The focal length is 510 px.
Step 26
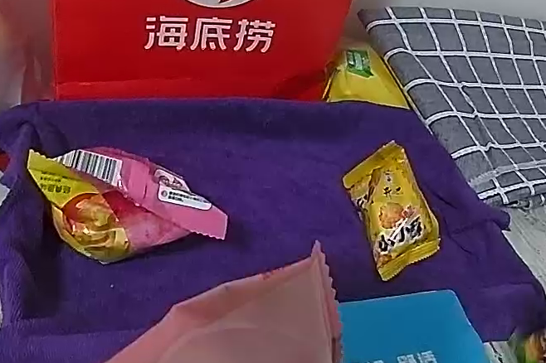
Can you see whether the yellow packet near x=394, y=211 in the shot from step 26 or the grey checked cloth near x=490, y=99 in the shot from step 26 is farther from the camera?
the grey checked cloth
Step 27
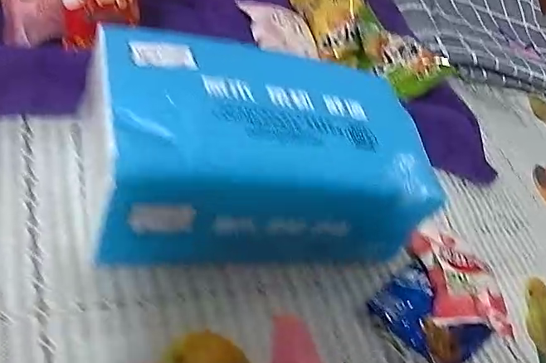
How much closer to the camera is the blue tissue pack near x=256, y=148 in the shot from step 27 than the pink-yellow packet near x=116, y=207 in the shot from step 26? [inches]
3.2 inches
